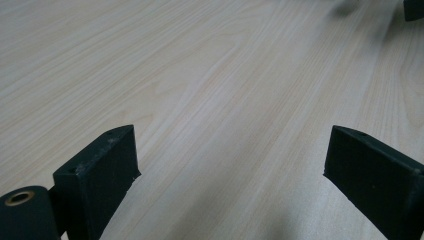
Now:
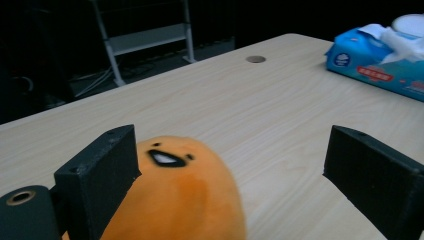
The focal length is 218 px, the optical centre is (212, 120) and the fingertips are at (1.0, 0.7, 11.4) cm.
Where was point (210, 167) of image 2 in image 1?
out of view
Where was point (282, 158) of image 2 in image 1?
[120, 108]
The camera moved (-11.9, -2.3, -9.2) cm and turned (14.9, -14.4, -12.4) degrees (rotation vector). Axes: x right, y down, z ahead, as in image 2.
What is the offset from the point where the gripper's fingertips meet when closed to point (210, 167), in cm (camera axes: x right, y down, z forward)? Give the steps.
Same point in image 1: out of view, so can't triangulate
Depth ≈ 15.7 cm
Right of the camera = (x - centre x) × depth / focal length = (210 - 212) × 15.7 / 218 = -0.1 cm
Down from the camera = (y - centre y) × depth / focal length = (167 - 120) × 15.7 / 218 = 3.4 cm
From the fingertips = (right, down, depth) - fingertips = (-0.1, 3.4, 15.7) - (1.0, 0.7, 11.4) = (-1.1, 2.7, 4.3) cm
Between the fingers? no
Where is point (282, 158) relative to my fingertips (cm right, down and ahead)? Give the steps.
Same point in image 1: (120, 108)
Lens distortion: small
With the camera's turn undone = (120, 108) rotated by (-14.9, 14.4, 12.4) degrees = (177, 151)
Shift in x = 177 - 282 = -105 px
Pixels from centre = 177 - 212 = -35 px
Depth = (focal length × move right - pixels from centre × move ahead) / shift = (218 × (-11.9) - (-35) × (-9.2)) / (-105) = (-2594.2 - 322) / (-105) = -2916.2 / (-105) = 27.8 cm
Right of the camera = (x - centre x) × depth / focal length = (282 - 212) × 27.8 / 218 = 8.9 cm
Down from the camera = (y - centre y) × depth / focal length = (158 - 120) × 27.8 / 218 = 4.8 cm
From the fingertips = (right, down, depth) - fingertips = (8.9, 4.8, 27.8) - (1.0, 0.7, 11.4) = (7.9, 4.1, 16.4) cm
Between the fingers? no
